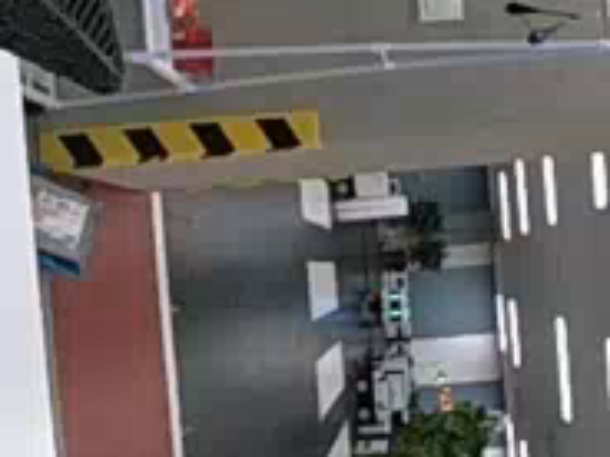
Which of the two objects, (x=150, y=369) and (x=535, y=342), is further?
(x=535, y=342)

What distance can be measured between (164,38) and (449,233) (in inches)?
338.34

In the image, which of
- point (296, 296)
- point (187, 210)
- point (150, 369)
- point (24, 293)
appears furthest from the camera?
point (296, 296)

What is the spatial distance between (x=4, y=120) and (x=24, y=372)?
0.154m

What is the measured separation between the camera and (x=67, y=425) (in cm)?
224.5

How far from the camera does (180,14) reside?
1856 millimetres

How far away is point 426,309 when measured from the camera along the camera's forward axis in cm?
1001.4

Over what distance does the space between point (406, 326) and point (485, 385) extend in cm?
140.5

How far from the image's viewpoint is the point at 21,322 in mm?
463

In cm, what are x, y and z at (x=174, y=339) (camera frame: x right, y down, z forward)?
(-54.3, 47.8, 314.5)

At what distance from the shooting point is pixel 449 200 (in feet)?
32.968

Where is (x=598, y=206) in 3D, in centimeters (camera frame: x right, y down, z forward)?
(263.2, -20.0, 616.9)

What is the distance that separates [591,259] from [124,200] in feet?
16.600

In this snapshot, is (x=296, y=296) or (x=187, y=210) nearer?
(x=187, y=210)

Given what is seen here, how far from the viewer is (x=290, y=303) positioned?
18.741ft

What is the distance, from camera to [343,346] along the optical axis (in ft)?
27.696

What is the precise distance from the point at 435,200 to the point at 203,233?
268.23 inches

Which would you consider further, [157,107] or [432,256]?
[432,256]

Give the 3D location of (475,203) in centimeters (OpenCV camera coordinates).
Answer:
(242.3, -35.1, 996.9)

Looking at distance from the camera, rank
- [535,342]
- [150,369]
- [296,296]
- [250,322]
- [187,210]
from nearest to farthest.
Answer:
[150,369] < [187,210] < [250,322] < [296,296] < [535,342]

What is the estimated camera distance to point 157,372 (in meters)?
2.941

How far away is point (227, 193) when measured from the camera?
13.874 feet

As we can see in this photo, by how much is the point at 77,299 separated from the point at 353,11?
1237 mm
